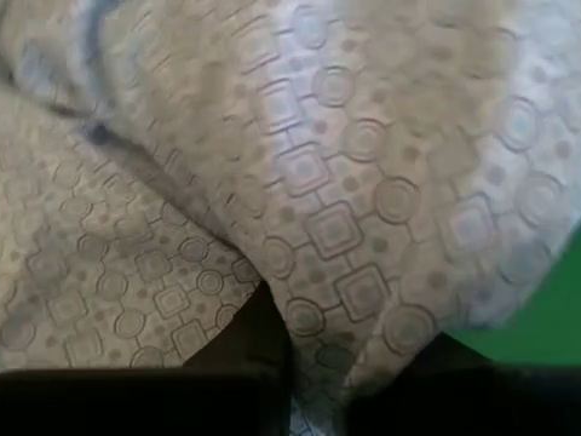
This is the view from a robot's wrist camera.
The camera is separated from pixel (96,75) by 13.9 centimeters.
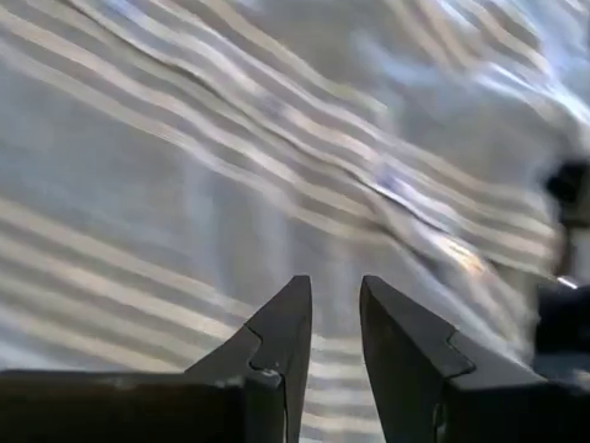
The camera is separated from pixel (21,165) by 18.6 centimeters.
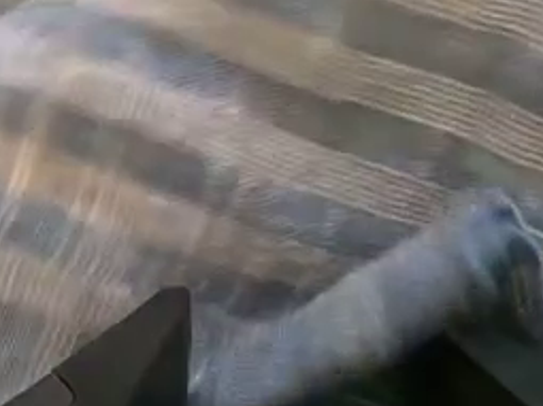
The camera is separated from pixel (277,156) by 10.9 centimeters.
